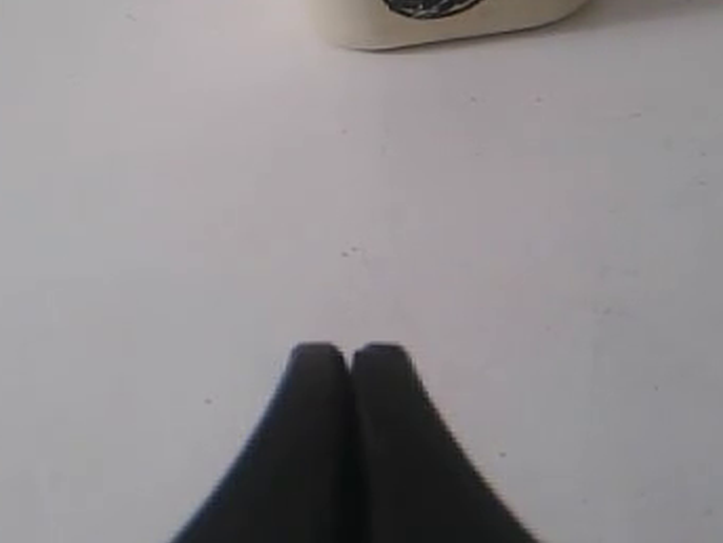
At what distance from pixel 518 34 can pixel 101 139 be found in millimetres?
209

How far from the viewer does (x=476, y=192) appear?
41.4 cm

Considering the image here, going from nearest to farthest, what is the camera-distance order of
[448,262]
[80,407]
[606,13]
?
[80,407], [448,262], [606,13]

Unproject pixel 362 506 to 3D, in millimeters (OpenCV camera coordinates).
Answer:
(0, 20, 92)

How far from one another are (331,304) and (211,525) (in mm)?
294

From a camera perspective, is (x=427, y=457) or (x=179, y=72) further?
(x=179, y=72)

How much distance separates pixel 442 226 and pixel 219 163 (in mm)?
112

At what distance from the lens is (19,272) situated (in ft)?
1.354

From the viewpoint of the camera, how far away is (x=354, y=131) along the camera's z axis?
0.458m

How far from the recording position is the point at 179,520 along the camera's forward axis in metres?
0.313

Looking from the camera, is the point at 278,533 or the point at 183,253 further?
the point at 183,253

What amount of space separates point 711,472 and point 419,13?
0.260 m

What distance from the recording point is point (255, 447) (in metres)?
0.094

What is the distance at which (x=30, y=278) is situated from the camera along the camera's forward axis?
409 millimetres

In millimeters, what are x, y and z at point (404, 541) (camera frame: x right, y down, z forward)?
(3, 20, 80)

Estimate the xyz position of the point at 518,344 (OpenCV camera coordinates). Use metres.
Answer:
(0.052, 0.023, 0.349)

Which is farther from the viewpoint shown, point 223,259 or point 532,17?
point 532,17

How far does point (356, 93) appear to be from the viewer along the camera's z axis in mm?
482

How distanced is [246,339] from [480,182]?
4.66 inches

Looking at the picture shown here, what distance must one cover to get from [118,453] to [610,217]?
0.641 feet

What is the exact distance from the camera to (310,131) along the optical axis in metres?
0.463

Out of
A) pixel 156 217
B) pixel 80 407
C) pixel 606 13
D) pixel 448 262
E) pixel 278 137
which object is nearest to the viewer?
pixel 80 407

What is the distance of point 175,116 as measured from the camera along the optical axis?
19.21 inches
